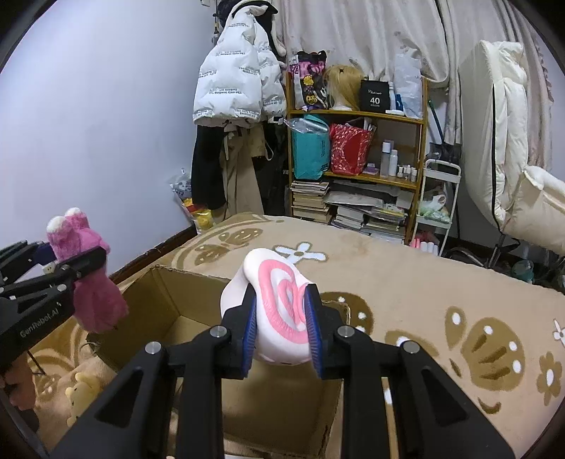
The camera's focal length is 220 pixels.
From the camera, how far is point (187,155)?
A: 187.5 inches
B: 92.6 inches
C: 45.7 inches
C

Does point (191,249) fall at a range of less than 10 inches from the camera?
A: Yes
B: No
B

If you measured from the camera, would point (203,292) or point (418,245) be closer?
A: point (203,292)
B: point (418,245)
A

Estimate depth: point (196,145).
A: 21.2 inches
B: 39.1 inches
B

